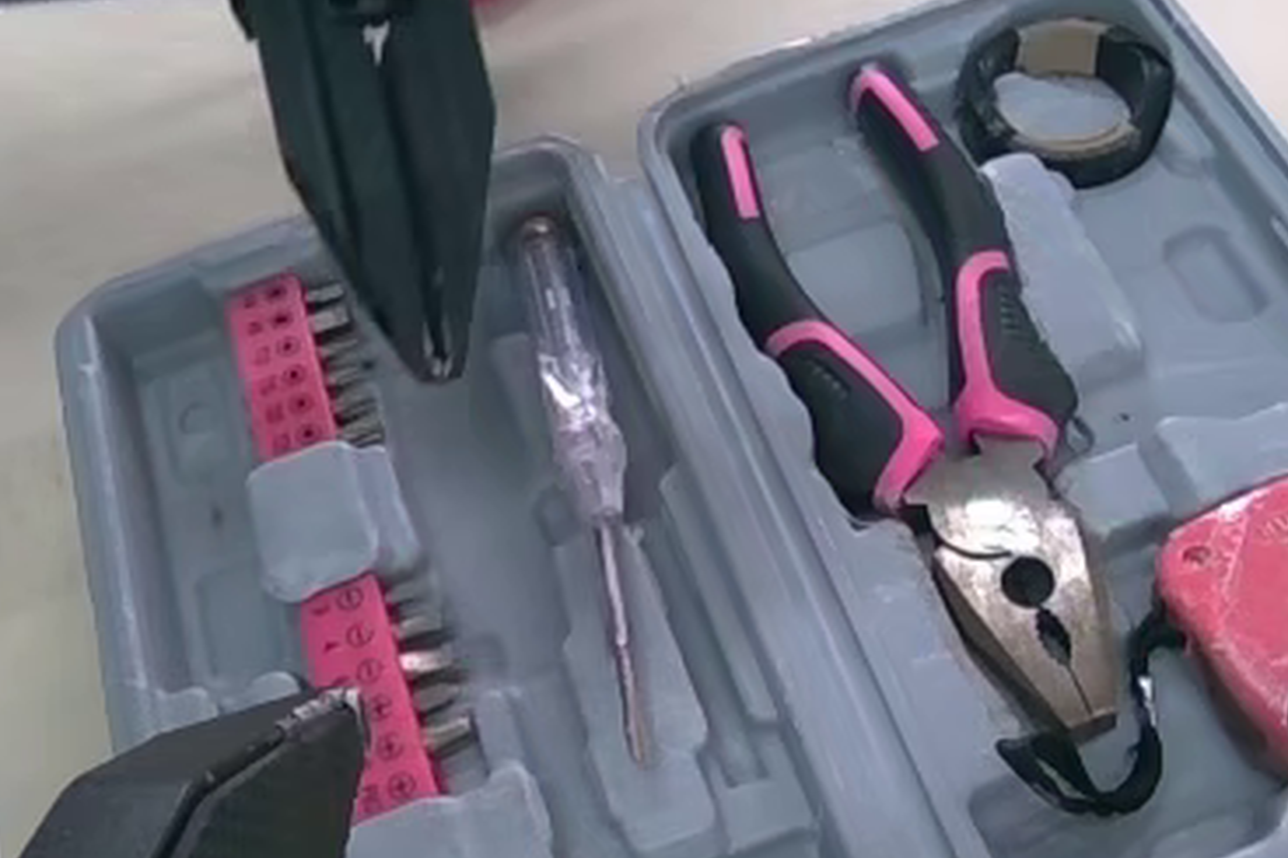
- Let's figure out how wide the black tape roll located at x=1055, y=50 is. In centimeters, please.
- 4.3 cm.
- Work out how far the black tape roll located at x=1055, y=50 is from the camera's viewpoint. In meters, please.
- 0.295 m.
